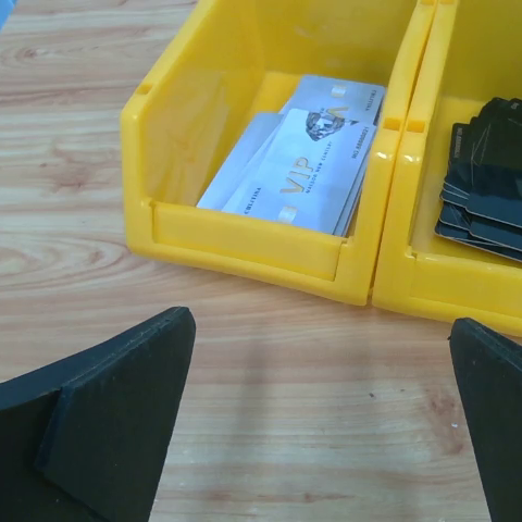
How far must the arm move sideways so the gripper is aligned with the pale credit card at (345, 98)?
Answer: 1.4 centimetres to the right
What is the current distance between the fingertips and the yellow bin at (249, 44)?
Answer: 21.2 centimetres
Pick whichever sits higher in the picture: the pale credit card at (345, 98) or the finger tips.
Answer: the pale credit card at (345, 98)
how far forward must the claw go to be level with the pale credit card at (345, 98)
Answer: 18.1 centimetres
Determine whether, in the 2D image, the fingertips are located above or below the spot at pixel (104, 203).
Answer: below
